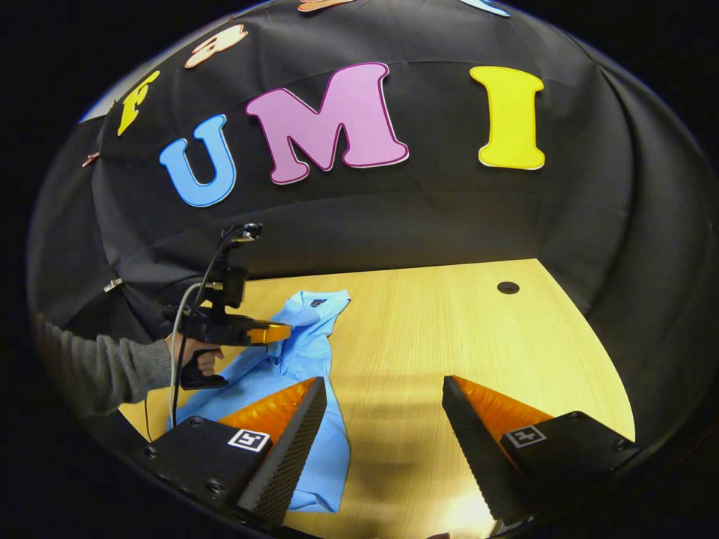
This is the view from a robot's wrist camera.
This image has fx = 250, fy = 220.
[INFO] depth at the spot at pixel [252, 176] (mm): 528
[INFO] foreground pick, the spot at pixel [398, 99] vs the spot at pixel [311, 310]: spot at pixel [398, 99]
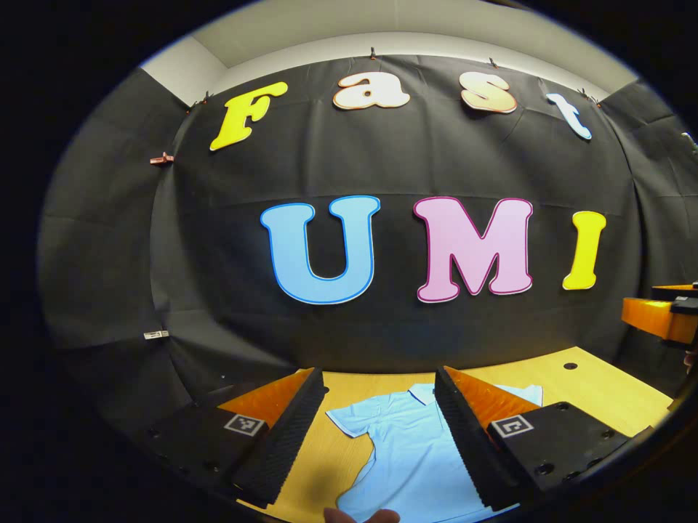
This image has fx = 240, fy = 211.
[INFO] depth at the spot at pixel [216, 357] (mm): 665
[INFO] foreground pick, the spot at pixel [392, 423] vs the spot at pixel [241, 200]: spot at pixel [392, 423]
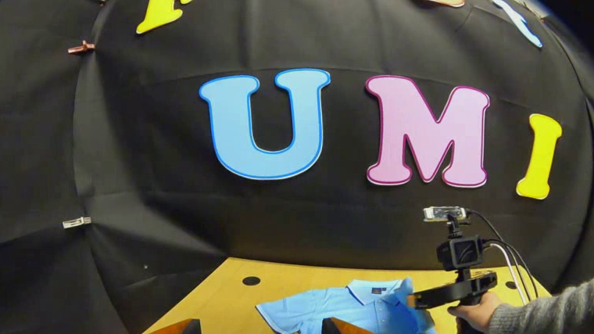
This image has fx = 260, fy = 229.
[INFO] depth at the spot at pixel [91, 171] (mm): 566
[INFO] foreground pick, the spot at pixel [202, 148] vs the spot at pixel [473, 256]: spot at pixel [473, 256]
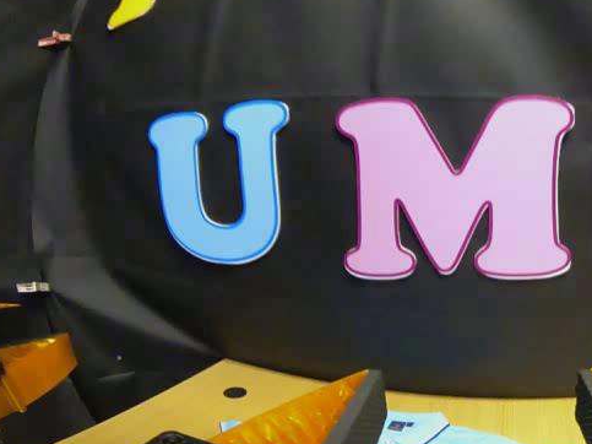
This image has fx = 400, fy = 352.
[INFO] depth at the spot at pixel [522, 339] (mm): 557
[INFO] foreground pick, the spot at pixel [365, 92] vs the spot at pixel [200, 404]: spot at pixel [365, 92]
